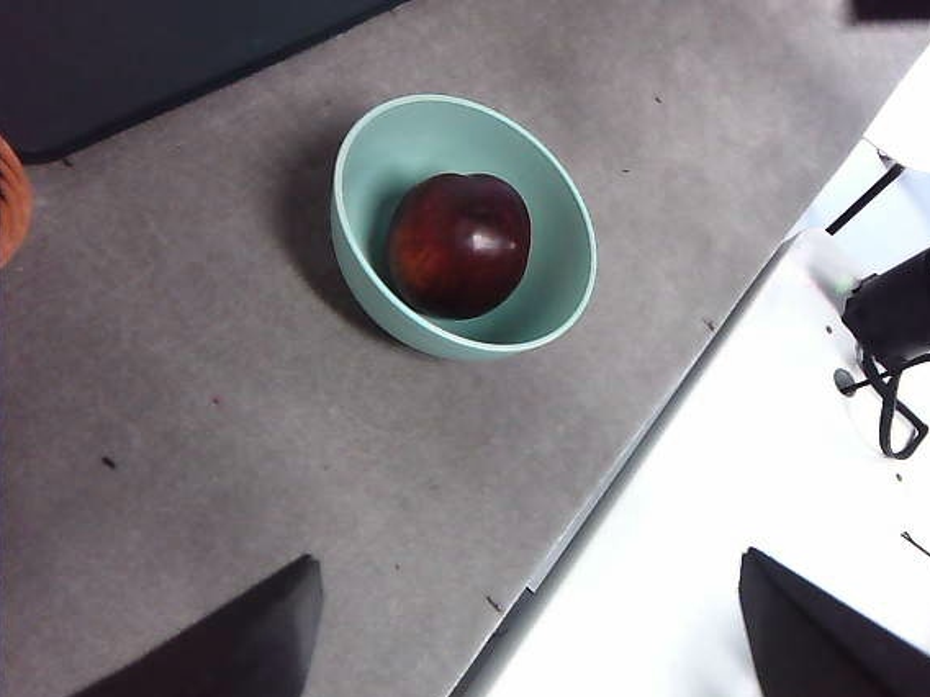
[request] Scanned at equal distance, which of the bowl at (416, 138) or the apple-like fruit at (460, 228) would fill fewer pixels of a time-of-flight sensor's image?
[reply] The apple-like fruit
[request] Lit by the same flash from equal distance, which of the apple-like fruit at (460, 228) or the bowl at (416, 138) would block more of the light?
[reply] The bowl
